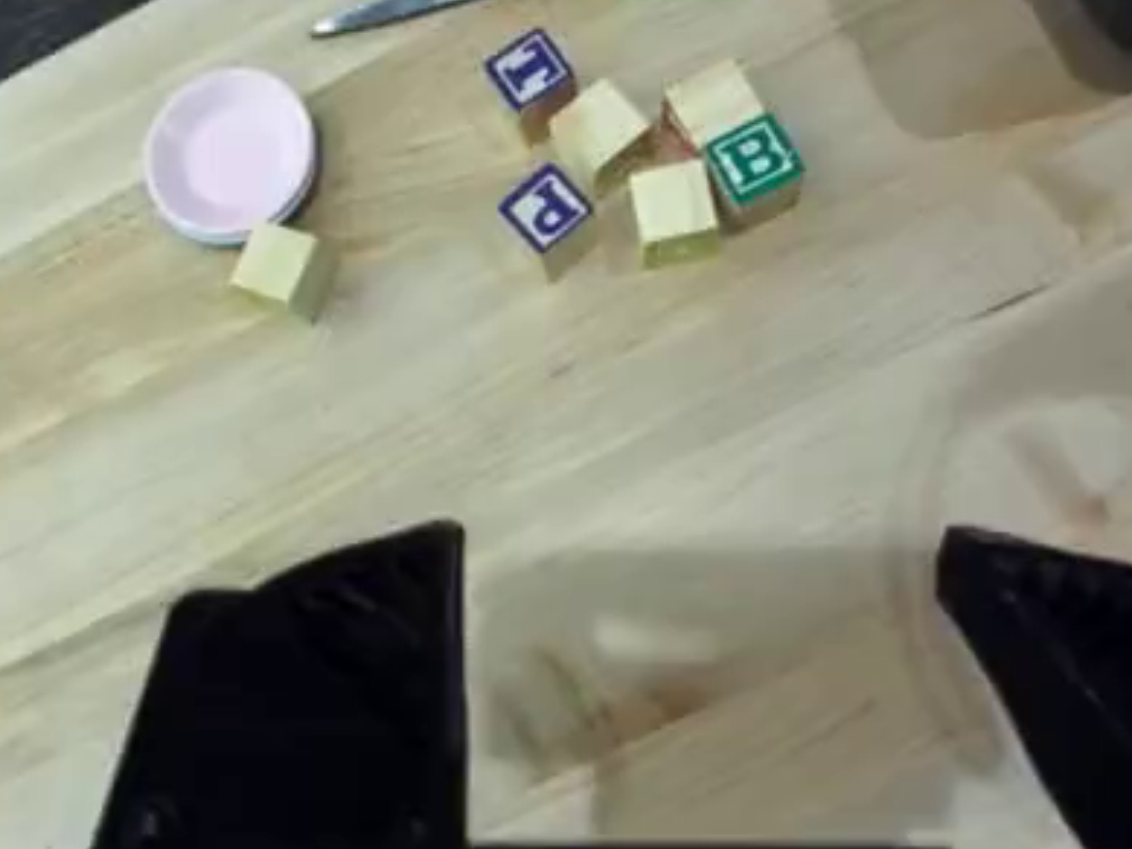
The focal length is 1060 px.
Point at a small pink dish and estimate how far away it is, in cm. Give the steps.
Position in the image: (231, 143)
Edges: (156, 200), (304, 107)
Apparent span = sqrt((304 - 156)**2 + (200 - 107)**2) = 175 px
True span ~ 7.9 cm
Distance from the camera = focal length * true span / apparent span = 1060 * 7.9 / 175 = 47.9 cm
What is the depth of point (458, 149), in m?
0.473
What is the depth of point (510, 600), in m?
0.428
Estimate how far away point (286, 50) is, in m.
0.500
